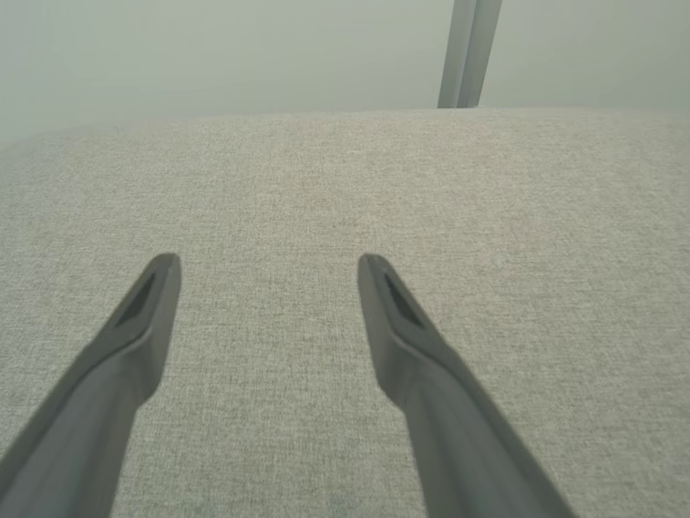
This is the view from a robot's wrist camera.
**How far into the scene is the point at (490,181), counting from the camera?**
0.306 m

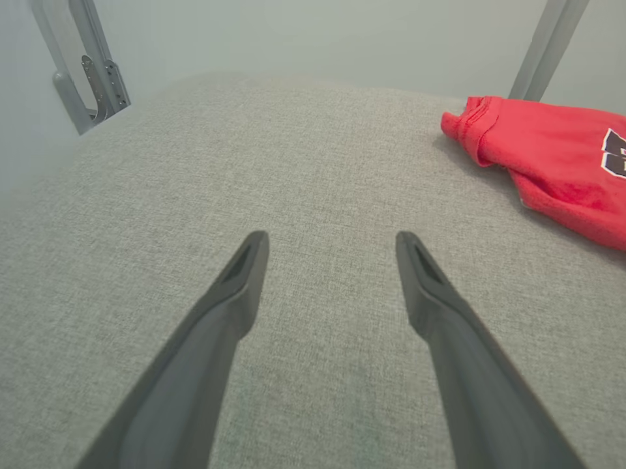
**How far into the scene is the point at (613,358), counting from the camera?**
0.147 m

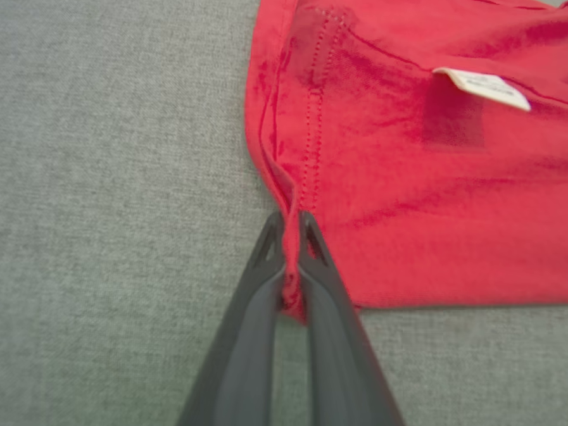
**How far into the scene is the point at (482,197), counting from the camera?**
0.116 m

